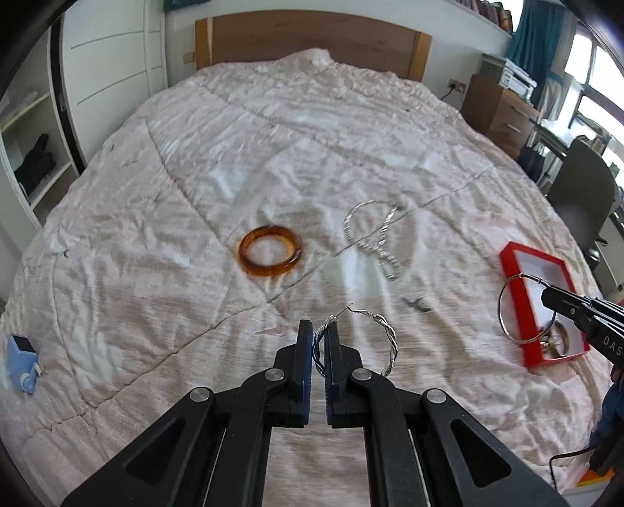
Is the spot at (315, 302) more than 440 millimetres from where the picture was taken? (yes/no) no
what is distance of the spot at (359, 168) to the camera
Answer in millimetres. about 411 millimetres
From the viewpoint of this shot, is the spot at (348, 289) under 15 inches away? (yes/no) yes
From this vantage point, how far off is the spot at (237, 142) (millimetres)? about 435 millimetres
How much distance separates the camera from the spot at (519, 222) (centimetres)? about 38.3 centimetres
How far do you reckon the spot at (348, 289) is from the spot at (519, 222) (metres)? about 0.450 metres
